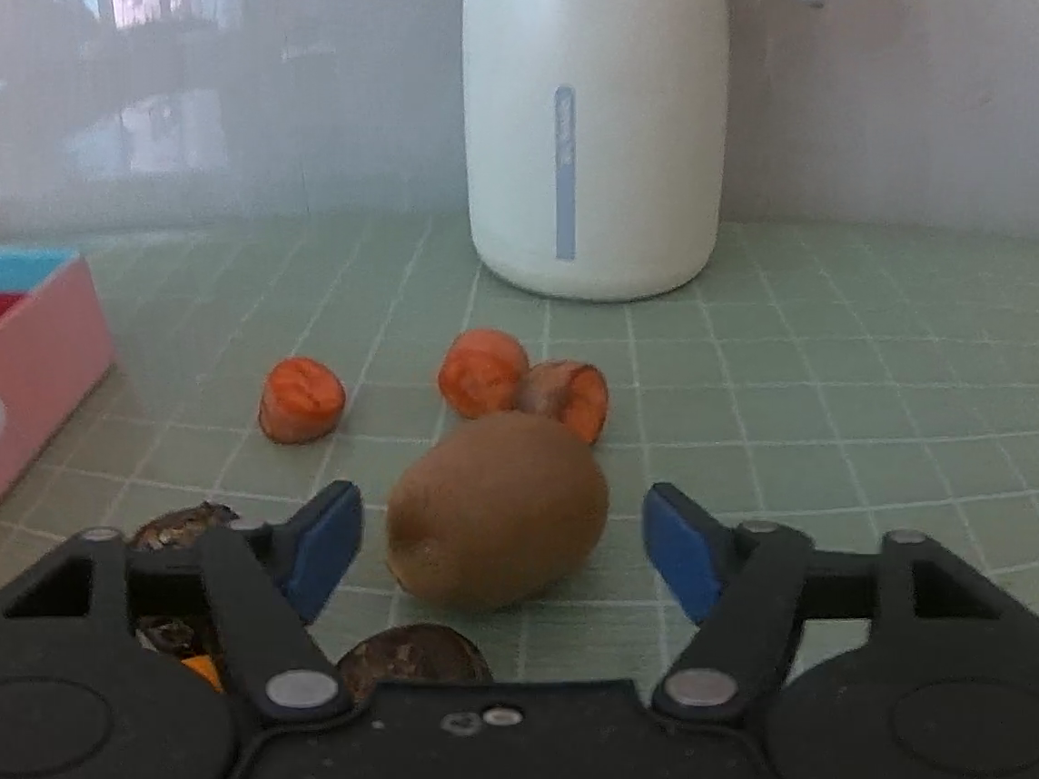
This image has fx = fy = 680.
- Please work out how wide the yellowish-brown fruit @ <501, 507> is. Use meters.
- 0.058 meters.
